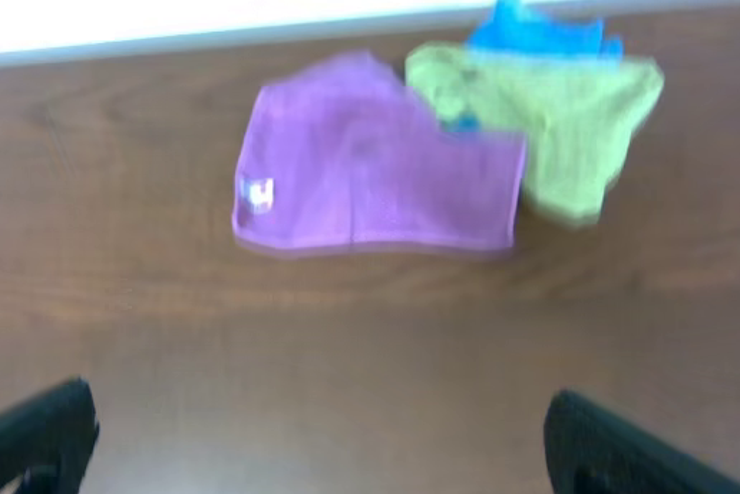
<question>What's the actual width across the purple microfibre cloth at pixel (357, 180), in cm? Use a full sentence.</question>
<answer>The purple microfibre cloth at pixel (357, 180) is approximately 27.7 cm in width.</answer>
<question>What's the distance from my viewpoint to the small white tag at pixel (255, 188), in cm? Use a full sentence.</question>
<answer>The z-distance from the camera to the small white tag at pixel (255, 188) is 47.4 cm.</answer>
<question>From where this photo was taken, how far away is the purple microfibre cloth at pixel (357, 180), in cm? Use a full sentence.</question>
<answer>Looking through the camera, the purple microfibre cloth at pixel (357, 180) is about 46.5 cm away.</answer>
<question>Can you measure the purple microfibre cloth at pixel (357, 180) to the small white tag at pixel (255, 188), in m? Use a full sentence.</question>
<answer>The estimated distance from the small white tag at pixel (255, 188) to the purple microfibre cloth at pixel (357, 180) is 0.103 m.</answer>
